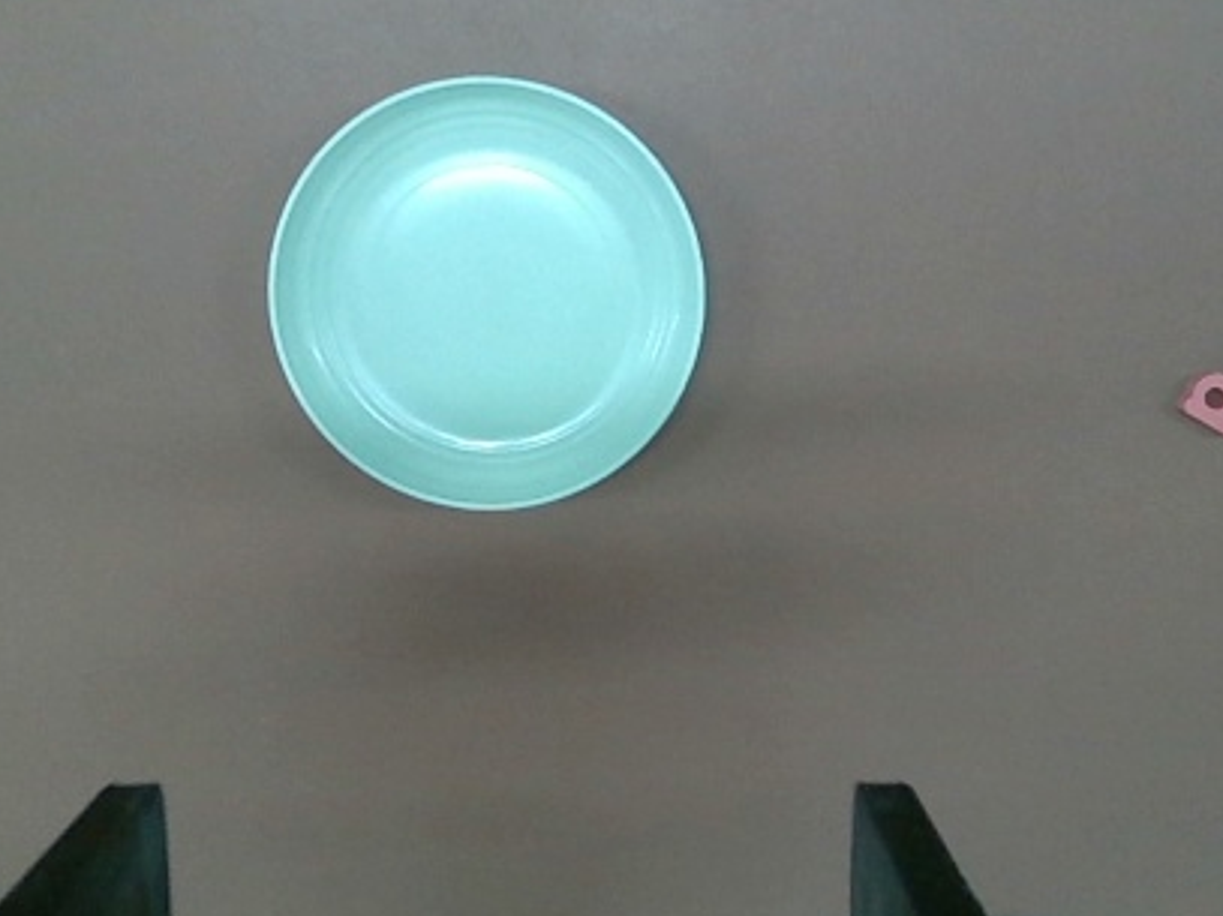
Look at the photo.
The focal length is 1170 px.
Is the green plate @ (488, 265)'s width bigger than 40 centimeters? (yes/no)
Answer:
No
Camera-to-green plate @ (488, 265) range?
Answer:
~54.5 centimeters
